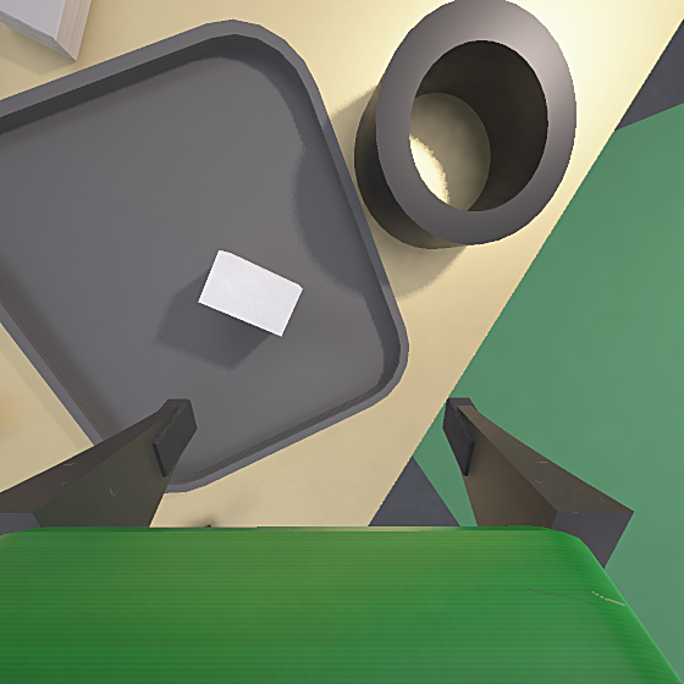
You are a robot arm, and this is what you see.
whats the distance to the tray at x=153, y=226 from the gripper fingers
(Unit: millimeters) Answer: 148 mm
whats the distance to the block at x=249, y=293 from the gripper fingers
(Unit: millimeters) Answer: 77 mm
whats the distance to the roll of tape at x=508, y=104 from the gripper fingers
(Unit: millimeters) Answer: 202 mm
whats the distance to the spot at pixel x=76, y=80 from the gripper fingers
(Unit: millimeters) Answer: 197 mm
